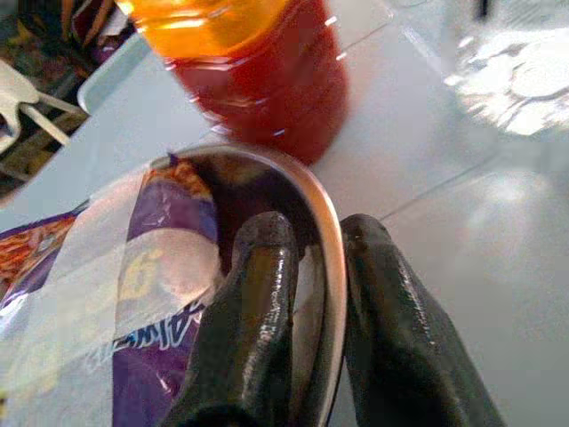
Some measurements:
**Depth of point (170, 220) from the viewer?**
12.8 centimetres

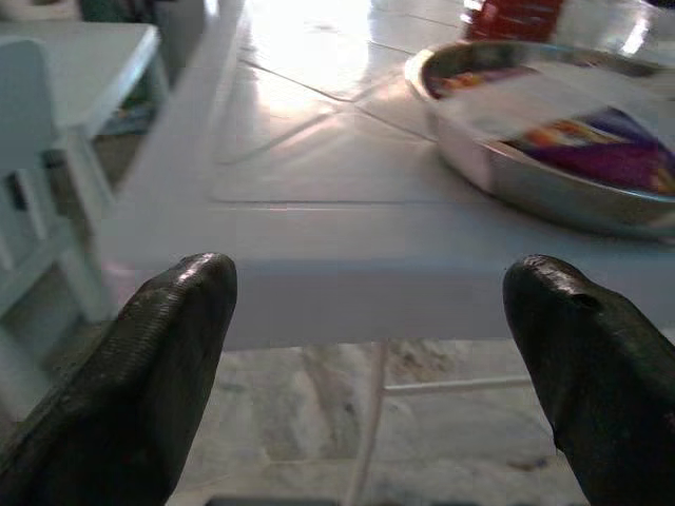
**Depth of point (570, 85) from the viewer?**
20.1 centimetres

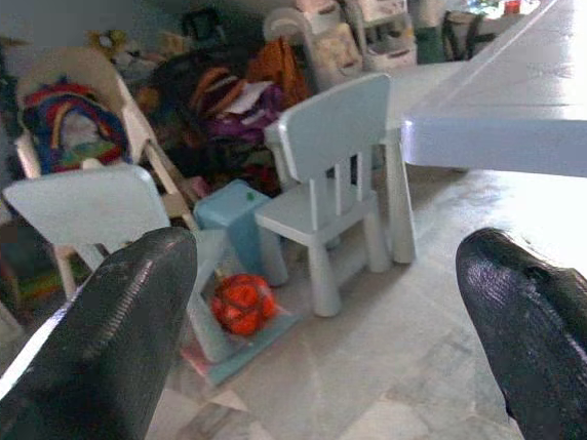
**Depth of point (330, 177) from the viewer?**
115.0 centimetres

